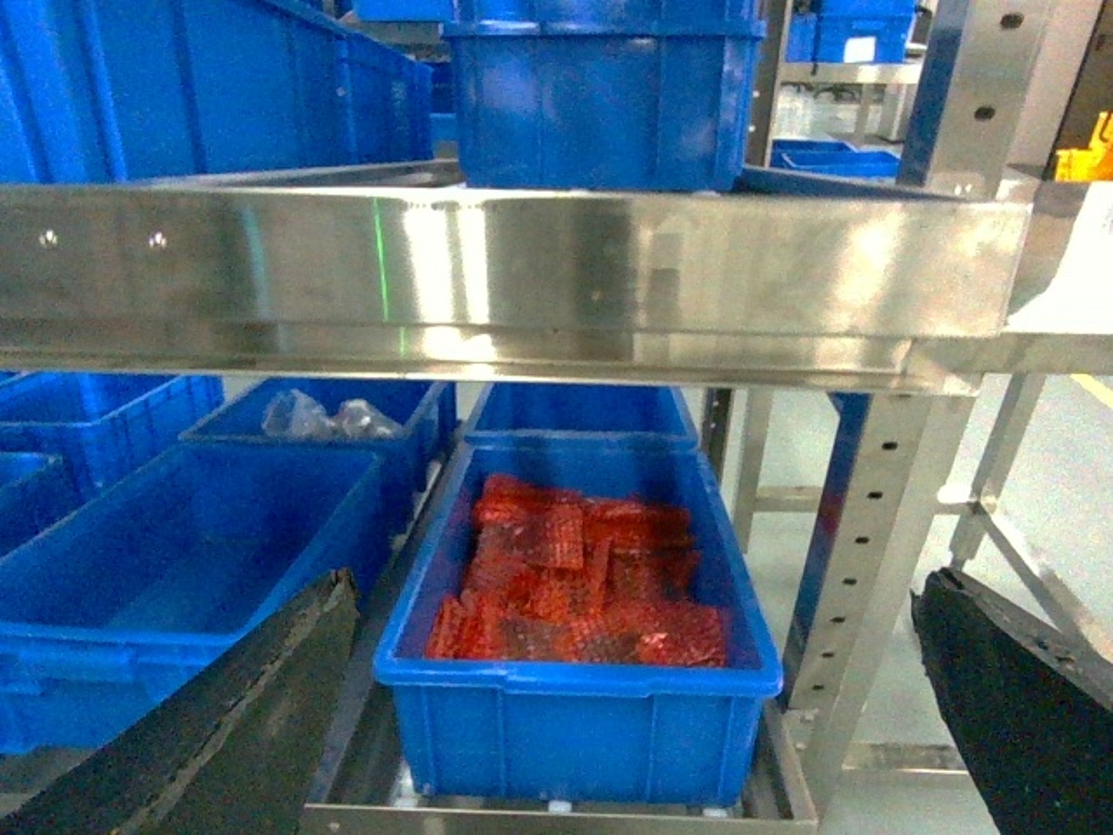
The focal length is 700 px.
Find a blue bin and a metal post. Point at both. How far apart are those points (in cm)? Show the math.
Blue bin: at (508, 729), depth ~ 62.4 cm
Metal post: at (1021, 395), depth ~ 123.7 cm
Difference across the image ~ 92.6 cm
Depth difference = 123.7 - 62.4 = 61.3 cm
Distance = sqrt(difference across the image**2 + depth difference**2) = sqrt(92.6**2 + 61.3**2) = 111.1 cm
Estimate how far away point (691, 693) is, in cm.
58.7
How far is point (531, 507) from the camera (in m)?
0.963
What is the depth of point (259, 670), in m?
0.074
